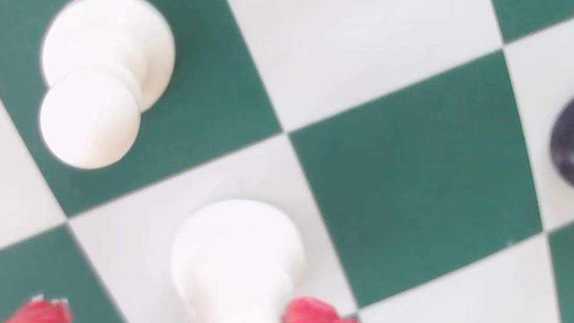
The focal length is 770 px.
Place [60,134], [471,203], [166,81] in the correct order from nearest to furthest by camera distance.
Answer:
[60,134]
[166,81]
[471,203]

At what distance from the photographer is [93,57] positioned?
0.096 m

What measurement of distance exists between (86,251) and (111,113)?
0.153ft

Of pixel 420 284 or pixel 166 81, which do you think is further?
pixel 420 284

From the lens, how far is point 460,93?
118 millimetres

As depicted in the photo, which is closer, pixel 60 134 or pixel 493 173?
pixel 60 134

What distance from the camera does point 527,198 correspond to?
0.422 feet

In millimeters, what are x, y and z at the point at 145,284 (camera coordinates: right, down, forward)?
(-23, 21, 126)

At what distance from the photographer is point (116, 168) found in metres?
0.116

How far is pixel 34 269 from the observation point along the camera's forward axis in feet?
0.400

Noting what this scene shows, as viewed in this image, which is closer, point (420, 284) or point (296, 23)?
point (296, 23)

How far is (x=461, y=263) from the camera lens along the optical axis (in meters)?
0.132

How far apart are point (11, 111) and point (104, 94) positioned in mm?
35

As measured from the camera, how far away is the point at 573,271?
13.7 cm

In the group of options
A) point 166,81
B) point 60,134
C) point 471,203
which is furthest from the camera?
point 471,203

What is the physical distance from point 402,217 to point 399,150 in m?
0.012

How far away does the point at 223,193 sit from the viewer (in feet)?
0.396

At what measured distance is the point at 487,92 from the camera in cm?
11.9

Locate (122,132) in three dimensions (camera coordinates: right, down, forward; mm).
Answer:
(-18, -3, 83)

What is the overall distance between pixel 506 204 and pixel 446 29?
34mm

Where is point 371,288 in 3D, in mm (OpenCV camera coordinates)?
(15, 22, 132)
